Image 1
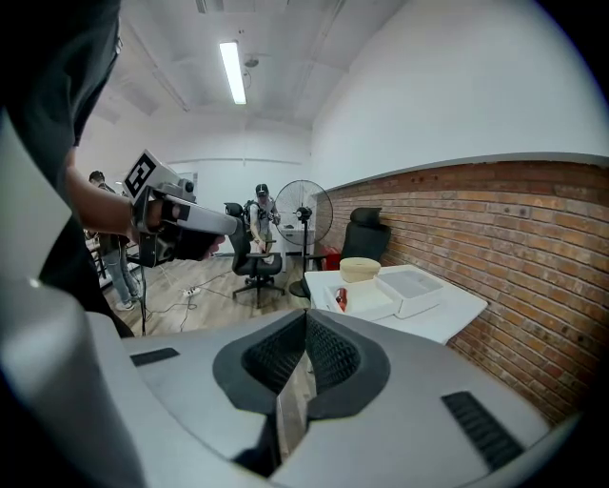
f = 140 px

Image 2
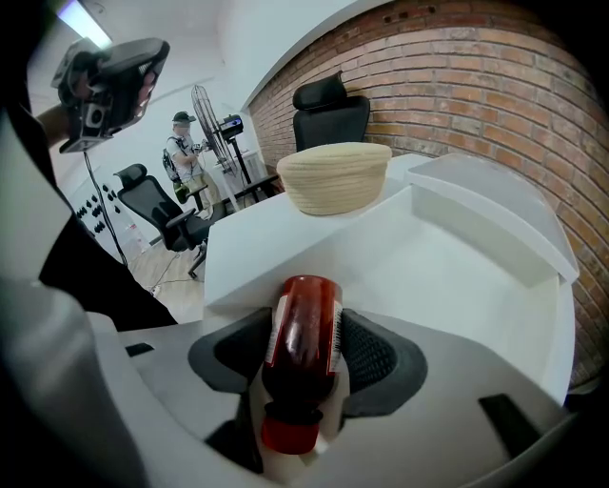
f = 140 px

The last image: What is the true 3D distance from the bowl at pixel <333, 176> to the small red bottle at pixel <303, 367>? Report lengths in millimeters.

roughly 208 mm

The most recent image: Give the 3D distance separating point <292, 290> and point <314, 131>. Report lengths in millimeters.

roughly 920 mm

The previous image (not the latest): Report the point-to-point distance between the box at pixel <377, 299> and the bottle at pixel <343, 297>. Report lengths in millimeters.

roughly 155 mm

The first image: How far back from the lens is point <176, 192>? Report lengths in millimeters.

roughly 176 mm

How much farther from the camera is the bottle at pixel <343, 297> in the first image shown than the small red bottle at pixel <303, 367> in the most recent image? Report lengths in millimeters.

435 mm

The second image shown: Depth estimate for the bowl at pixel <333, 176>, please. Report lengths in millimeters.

roughly 191 mm

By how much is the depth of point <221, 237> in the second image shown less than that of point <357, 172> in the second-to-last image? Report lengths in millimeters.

1150 mm

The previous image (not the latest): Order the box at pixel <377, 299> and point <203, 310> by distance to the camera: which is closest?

the box at pixel <377, 299>

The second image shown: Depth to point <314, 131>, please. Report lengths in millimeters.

roughly 719 mm

